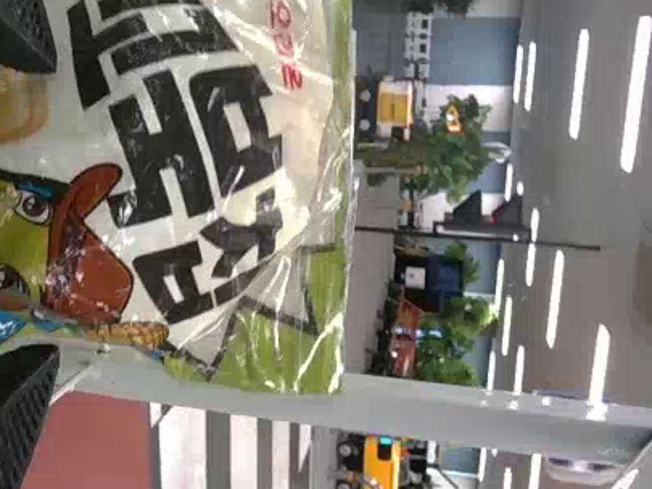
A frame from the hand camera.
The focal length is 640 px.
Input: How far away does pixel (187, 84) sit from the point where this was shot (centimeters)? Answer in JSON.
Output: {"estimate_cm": 18.7}
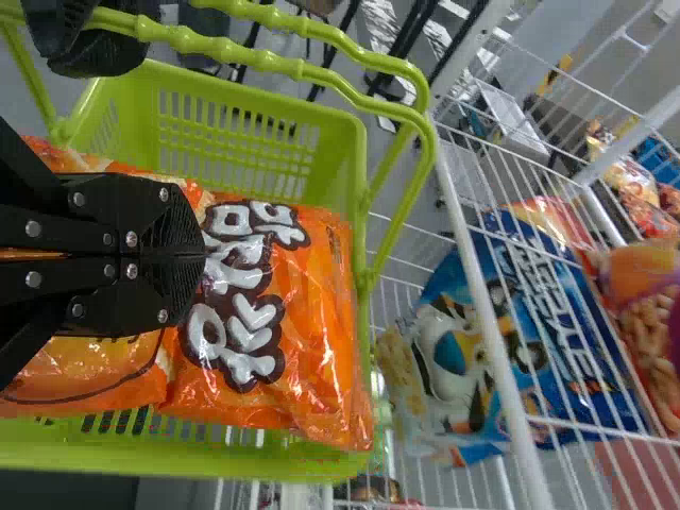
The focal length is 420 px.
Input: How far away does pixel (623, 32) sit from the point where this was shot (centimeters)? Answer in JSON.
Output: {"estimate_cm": 157.2}
